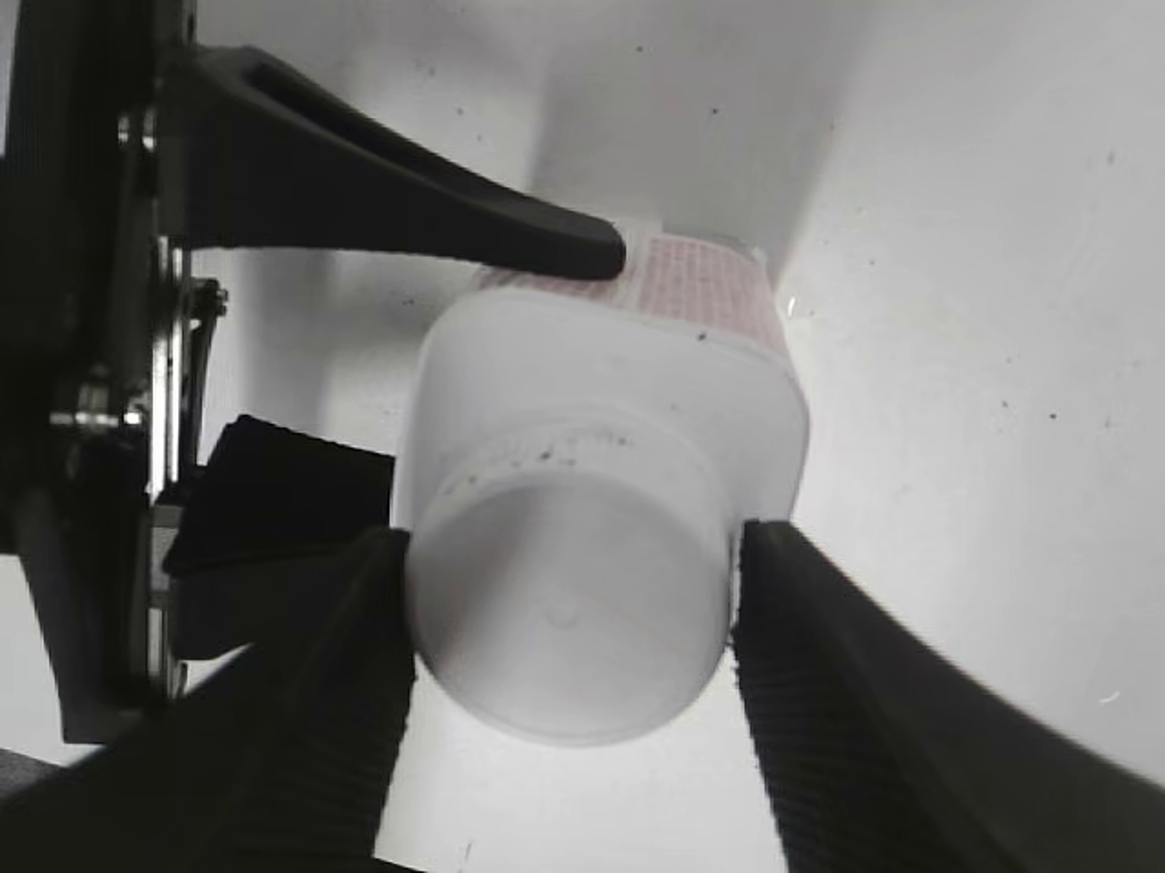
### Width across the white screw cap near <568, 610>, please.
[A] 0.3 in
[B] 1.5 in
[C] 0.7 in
[B]

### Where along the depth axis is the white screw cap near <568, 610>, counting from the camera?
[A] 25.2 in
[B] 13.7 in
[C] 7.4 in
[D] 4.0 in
[D]

